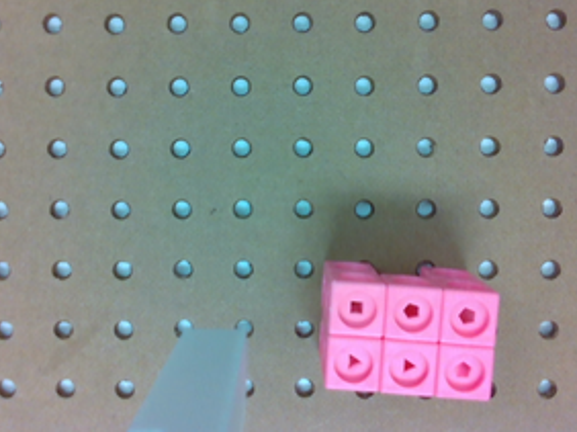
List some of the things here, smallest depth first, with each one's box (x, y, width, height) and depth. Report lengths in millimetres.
1. pink plastic block: [323, 262, 64, 76], 222 mm
2. pink plastic block: [421, 268, 78, 78], 222 mm
3. pink plastic block: [381, 340, 57, 57], 224 mm
4. pink plastic block: [319, 336, 64, 57], 224 mm
5. pink plastic block: [381, 274, 61, 68], 226 mm
6. pink plastic block: [436, 344, 59, 57], 226 mm

